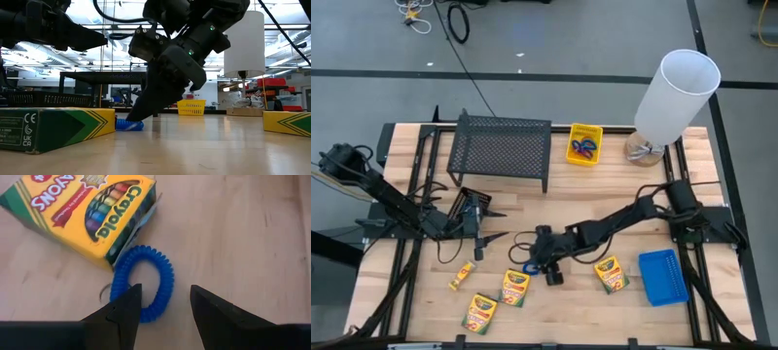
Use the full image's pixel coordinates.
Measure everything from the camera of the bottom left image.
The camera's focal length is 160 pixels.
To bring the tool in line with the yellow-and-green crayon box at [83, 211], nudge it left.
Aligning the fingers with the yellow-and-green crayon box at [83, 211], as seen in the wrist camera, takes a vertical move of 2.0 in up.
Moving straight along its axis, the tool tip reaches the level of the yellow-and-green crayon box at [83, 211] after 0.8 in.
